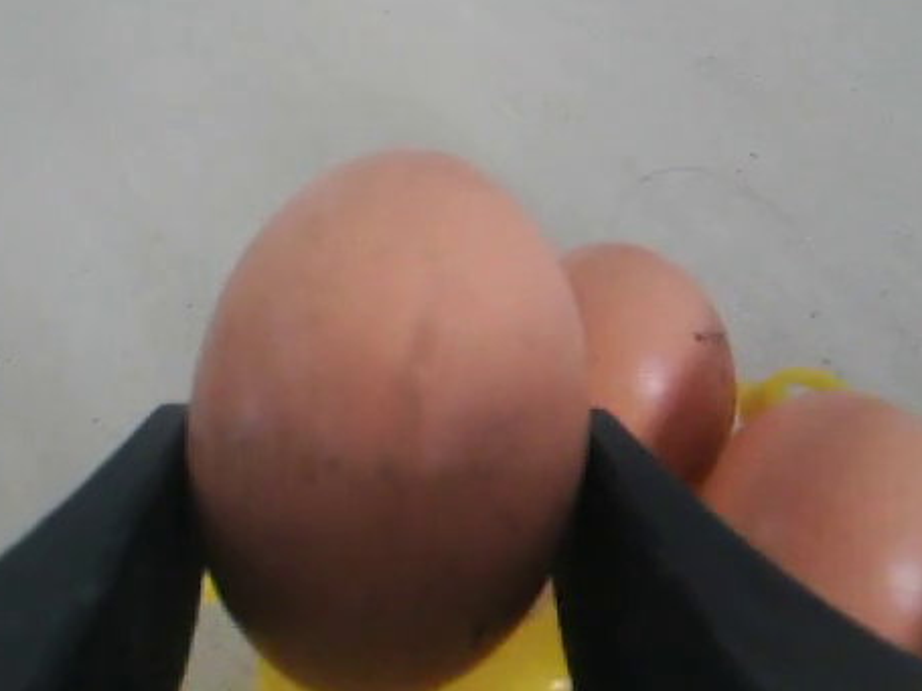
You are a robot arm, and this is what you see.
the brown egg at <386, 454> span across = 4.0 centimeters.
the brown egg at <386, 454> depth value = 8.8 centimeters.
